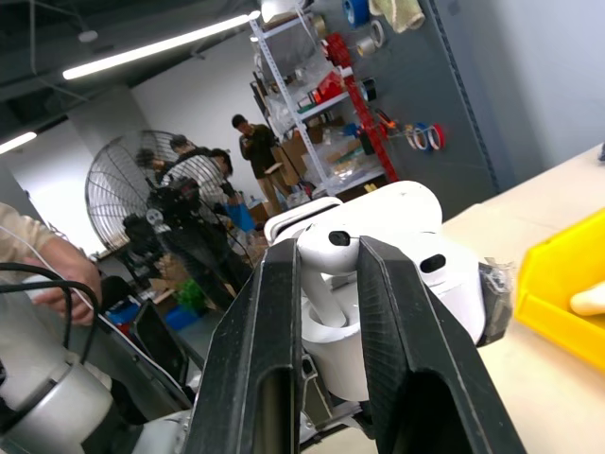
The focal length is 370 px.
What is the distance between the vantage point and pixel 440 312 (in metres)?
0.067

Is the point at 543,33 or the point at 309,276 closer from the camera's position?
the point at 309,276

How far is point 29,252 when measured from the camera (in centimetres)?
83.3

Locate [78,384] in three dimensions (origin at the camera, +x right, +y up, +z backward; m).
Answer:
(-0.150, -0.109, -0.252)

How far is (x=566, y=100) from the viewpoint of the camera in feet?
2.981

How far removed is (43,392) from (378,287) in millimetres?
253

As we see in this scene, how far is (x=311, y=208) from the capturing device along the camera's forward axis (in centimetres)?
16.6

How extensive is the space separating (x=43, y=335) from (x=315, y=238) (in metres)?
0.251

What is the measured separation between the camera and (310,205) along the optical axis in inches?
6.65

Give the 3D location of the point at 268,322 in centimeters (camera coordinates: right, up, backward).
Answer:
(-0.5, -1.7, -6.4)

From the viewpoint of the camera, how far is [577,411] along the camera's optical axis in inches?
10.45

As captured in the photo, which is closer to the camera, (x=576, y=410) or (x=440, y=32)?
(x=576, y=410)

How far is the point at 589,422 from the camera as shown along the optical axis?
0.843ft

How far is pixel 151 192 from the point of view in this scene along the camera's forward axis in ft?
3.573

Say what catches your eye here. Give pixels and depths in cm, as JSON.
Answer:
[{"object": "earbuds", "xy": [331, 248], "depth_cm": 9.5}]

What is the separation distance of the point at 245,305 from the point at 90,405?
0.249 metres

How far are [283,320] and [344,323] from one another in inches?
2.31

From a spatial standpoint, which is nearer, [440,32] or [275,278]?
[275,278]
